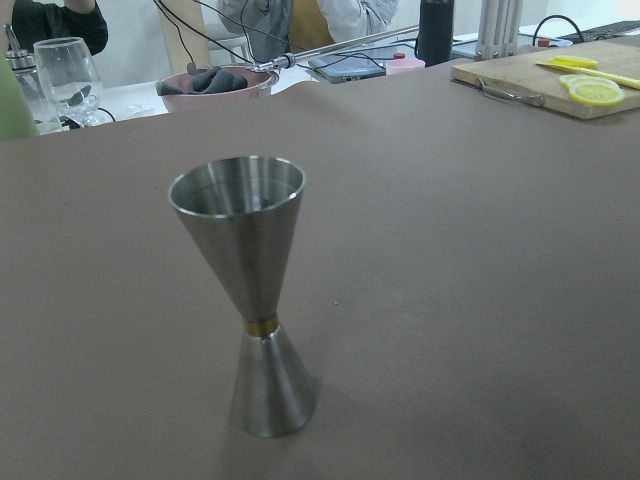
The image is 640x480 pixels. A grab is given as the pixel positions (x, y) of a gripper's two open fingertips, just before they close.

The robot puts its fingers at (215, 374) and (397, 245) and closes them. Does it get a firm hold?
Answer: No

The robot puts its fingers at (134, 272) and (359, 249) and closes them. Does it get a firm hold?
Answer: Yes

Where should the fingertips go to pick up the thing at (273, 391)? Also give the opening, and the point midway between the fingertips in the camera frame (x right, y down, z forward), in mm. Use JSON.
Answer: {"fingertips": [[154, 270], [338, 239]], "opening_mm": 70, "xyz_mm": [-27, 4, 177]}

